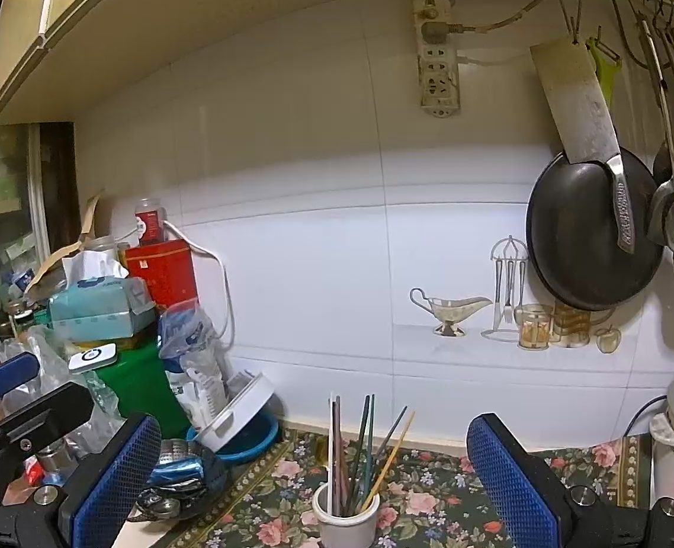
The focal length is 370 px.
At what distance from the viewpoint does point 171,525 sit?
460 millimetres

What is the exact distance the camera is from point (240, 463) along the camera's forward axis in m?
0.611

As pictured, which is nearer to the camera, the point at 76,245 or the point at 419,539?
the point at 419,539

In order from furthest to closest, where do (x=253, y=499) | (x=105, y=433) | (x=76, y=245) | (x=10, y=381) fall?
(x=76, y=245), (x=253, y=499), (x=105, y=433), (x=10, y=381)

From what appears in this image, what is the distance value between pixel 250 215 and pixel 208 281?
182mm

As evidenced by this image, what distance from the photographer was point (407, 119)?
1.753ft

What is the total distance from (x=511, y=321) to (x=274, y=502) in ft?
1.646

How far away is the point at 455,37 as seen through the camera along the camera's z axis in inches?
18.49

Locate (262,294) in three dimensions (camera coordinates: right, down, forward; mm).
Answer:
(-146, 38, 704)

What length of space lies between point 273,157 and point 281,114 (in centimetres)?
8.2

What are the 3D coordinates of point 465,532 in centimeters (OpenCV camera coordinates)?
(20.7, 38.5, 43.1)

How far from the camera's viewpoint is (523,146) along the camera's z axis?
47.6cm

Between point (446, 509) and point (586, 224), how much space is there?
0.479 metres

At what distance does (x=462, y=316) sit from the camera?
56.8 cm

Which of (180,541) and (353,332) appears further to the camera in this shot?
(353,332)

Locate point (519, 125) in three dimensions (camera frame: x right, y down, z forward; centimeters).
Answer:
(27.6, -23.0, 47.1)

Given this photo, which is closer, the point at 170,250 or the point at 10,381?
the point at 10,381

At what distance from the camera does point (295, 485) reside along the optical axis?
575mm

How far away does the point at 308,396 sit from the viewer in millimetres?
715

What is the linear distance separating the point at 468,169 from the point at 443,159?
0.042 meters

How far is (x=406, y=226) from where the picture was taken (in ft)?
1.883

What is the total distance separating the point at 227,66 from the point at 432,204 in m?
0.479

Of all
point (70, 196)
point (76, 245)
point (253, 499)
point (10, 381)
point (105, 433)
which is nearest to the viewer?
point (10, 381)
